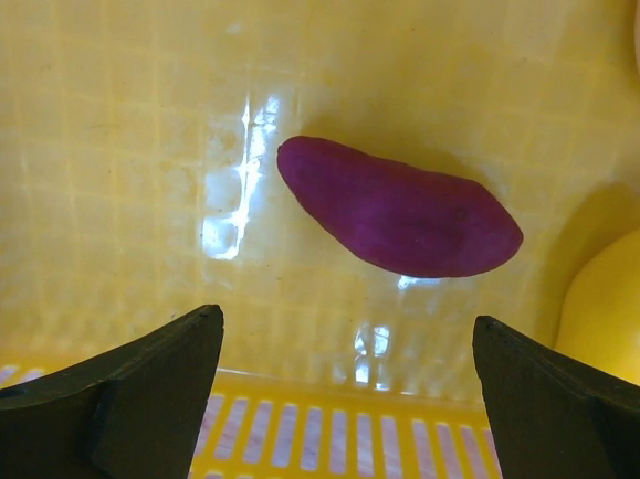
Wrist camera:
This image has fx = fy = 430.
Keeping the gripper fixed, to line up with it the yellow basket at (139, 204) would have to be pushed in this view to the right.
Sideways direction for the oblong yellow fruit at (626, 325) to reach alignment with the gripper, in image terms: left.
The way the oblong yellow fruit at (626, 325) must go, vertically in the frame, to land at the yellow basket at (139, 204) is up.
